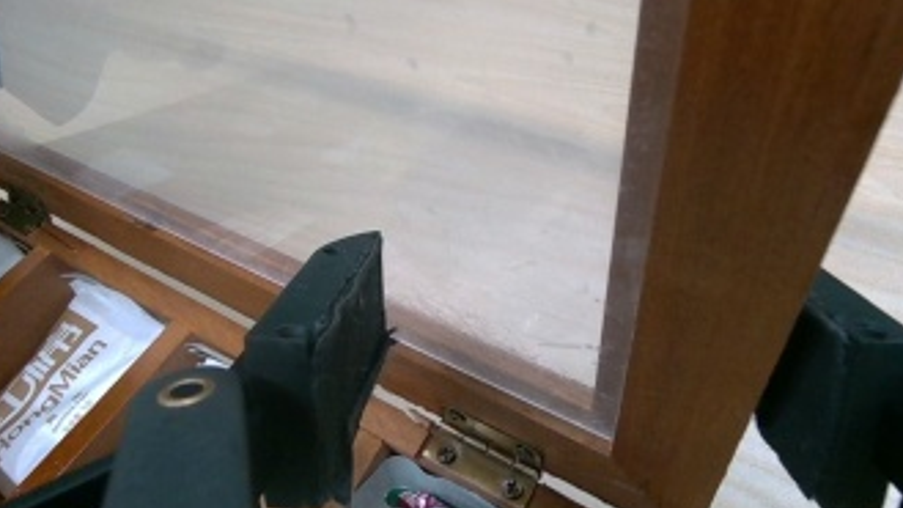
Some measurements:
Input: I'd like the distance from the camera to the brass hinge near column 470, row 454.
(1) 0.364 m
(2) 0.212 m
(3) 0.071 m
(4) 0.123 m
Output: 4
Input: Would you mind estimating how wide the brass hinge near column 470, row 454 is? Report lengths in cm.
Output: 1.2 cm
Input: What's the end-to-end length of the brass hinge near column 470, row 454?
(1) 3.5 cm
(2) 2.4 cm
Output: 2
